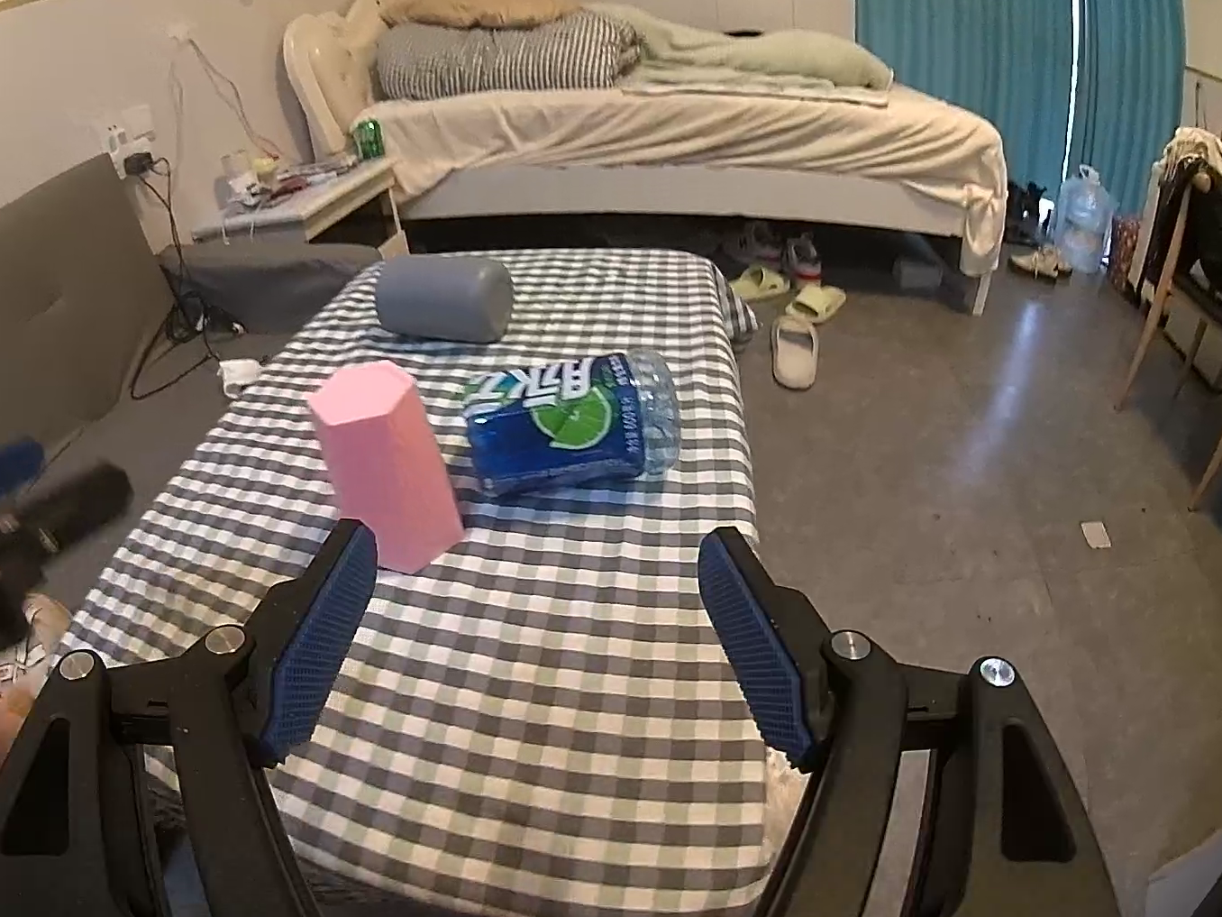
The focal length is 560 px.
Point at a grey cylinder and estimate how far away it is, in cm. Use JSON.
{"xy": [444, 297], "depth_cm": 43.3}
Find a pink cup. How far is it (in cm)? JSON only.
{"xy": [387, 464], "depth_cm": 24.5}
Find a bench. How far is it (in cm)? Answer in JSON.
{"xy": [541, 681], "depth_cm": 21.8}
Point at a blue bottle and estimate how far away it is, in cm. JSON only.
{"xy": [571, 424], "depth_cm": 28.0}
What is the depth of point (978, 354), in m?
1.201
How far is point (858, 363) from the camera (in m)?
1.236
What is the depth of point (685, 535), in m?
0.278
